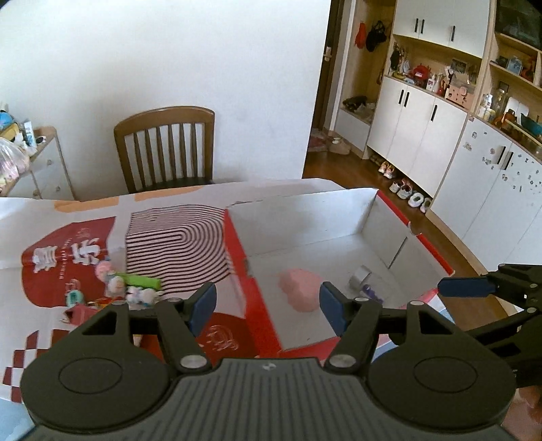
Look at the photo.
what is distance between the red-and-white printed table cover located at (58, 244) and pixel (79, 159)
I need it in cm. approx 84.8 centimetres
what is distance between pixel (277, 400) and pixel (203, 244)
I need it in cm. approx 40.4 centimetres
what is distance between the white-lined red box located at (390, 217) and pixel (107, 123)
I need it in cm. approx 115.4 centimetres
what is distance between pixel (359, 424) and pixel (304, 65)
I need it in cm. approx 131.2 centimetres
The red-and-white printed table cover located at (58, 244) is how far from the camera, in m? Somewhere near 0.366 metres.
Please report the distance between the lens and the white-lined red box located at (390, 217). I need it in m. The white-lined red box located at (390, 217) sits about 0.412 metres away.
